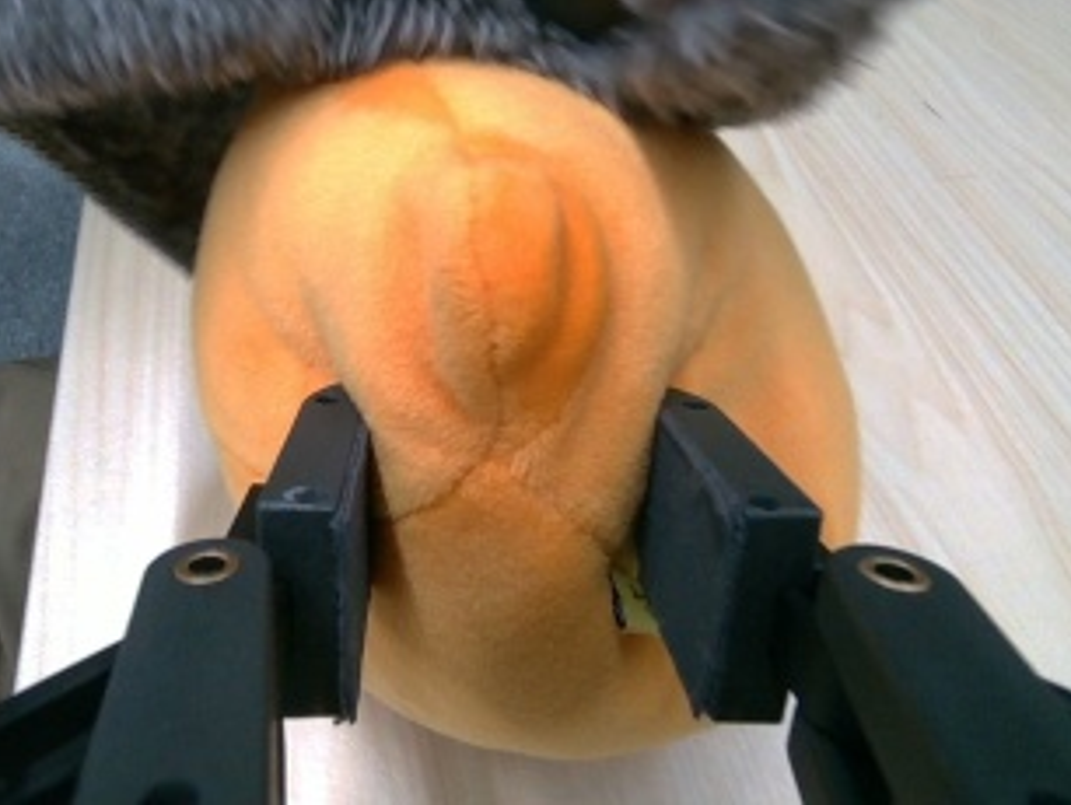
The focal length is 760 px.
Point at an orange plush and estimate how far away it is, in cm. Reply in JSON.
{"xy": [491, 253], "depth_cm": 7.6}
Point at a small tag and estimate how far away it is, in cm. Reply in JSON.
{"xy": [635, 621], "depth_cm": 9.2}
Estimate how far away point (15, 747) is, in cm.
5.9
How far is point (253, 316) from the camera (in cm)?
9.3
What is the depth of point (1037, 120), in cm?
32.4
